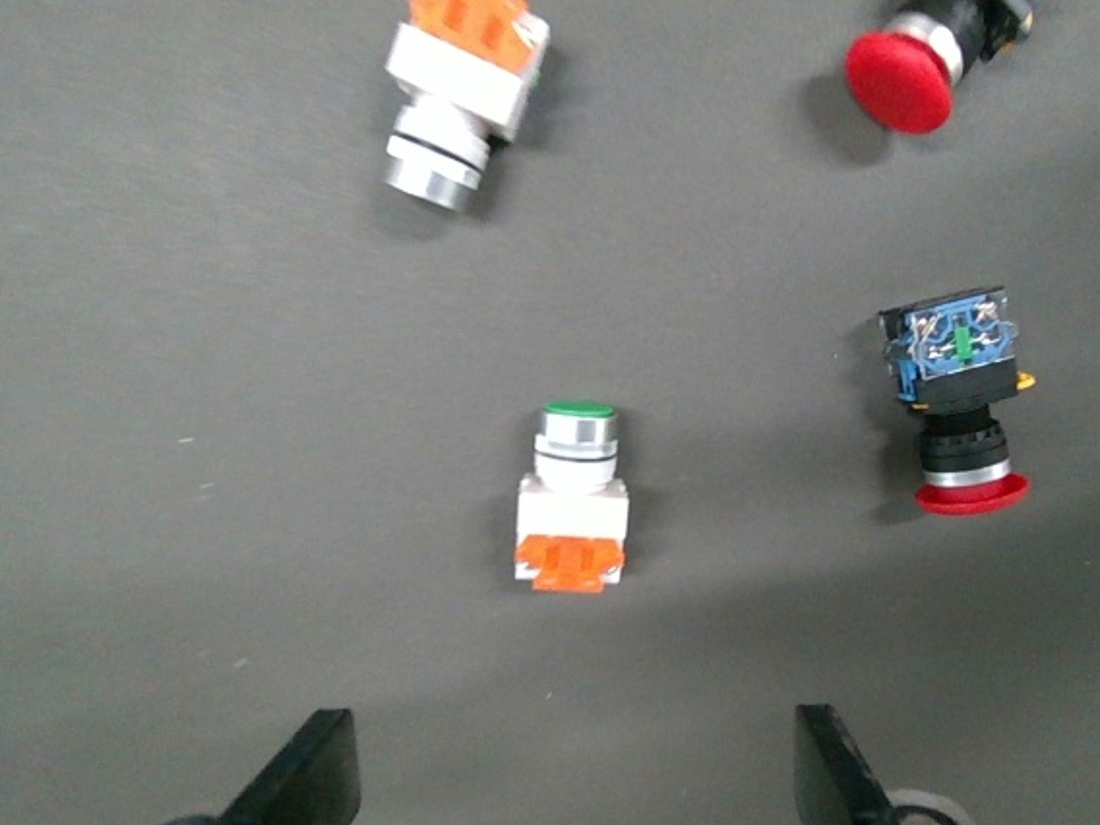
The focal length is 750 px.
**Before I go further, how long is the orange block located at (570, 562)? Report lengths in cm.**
3.2 centimetres

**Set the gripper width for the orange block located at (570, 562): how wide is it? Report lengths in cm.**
1.9 centimetres

